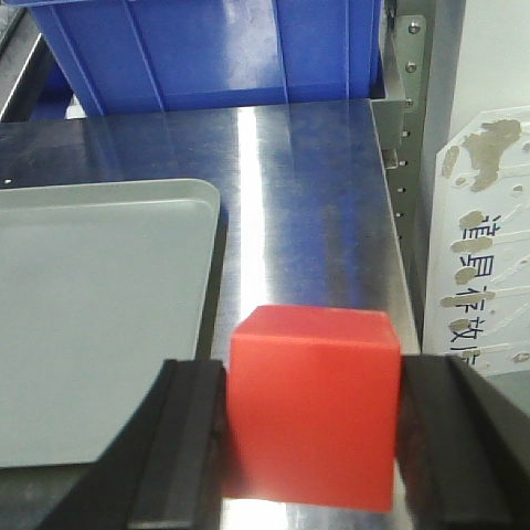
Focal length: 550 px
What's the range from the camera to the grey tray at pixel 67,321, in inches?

14.5 inches

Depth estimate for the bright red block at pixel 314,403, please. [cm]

10.1 centimetres

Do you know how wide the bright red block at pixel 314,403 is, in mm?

31 millimetres

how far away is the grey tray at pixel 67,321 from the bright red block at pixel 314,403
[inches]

12.3 inches

